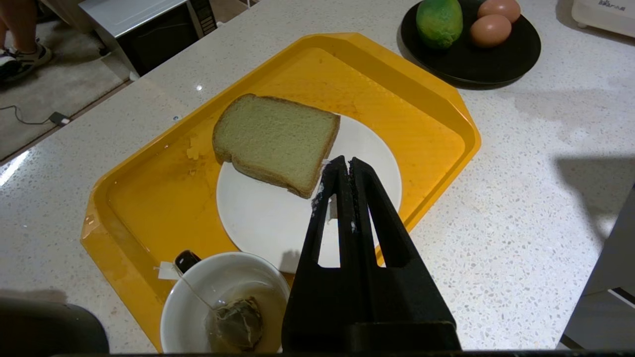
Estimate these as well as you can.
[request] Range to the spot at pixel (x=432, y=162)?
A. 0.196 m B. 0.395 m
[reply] B. 0.395 m
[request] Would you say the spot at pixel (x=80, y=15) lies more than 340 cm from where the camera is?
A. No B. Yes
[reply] A. No
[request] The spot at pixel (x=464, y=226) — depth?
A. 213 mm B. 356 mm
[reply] B. 356 mm
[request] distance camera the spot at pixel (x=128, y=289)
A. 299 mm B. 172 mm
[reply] A. 299 mm
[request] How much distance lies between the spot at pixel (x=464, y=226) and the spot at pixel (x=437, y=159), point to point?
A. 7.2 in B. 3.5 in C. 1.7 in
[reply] B. 3.5 in
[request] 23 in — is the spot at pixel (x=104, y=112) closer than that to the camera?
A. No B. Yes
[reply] B. Yes
